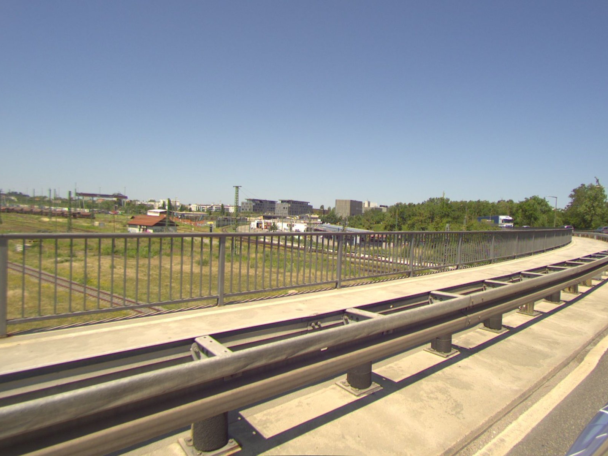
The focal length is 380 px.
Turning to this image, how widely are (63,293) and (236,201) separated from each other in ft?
123

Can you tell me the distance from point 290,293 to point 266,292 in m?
3.69

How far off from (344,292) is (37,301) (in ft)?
106

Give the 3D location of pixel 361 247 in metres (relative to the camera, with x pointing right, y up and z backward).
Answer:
(1.09, -0.34, -7.07)

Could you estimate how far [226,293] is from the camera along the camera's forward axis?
1717 inches

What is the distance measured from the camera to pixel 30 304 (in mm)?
35253

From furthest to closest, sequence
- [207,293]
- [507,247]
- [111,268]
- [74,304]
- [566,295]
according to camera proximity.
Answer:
[111,268]
[207,293]
[74,304]
[507,247]
[566,295]

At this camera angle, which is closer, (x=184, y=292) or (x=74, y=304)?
(x=74, y=304)

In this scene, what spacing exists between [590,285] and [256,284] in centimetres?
4368

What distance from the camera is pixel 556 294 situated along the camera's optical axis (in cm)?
652

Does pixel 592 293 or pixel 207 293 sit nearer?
pixel 592 293

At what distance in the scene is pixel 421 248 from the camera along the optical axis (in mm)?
8669

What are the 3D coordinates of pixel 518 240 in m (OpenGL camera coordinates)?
(7.57, -0.43, -13.21)

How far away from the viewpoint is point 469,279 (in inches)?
322

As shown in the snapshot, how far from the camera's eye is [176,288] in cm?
4462

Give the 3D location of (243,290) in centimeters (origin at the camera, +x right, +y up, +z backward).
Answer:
(-736, -724, -4585)

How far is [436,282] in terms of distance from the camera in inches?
300

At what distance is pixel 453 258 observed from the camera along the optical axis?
9.63 metres

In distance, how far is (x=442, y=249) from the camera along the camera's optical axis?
9209 mm

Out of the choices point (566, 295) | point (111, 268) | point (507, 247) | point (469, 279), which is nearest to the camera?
point (566, 295)

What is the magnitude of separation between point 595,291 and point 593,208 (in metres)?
86.1

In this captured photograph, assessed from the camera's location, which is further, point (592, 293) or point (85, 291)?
point (85, 291)

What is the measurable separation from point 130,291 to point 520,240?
135 feet
